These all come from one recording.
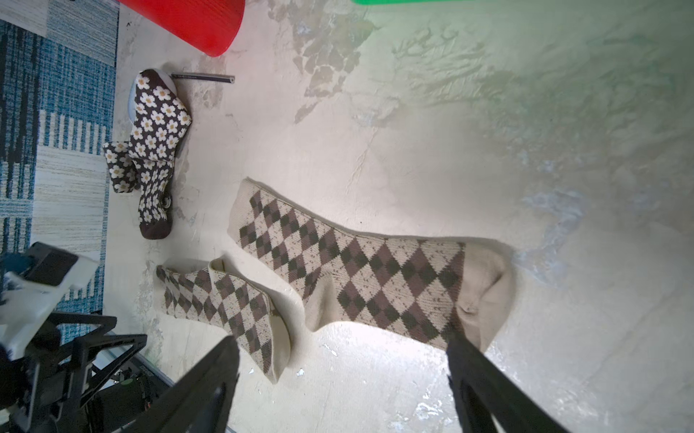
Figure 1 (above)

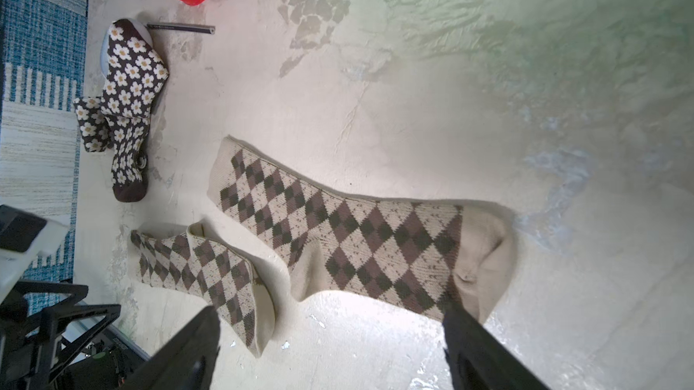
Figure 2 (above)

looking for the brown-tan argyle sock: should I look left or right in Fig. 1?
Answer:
left
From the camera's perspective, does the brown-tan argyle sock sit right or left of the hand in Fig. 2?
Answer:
left
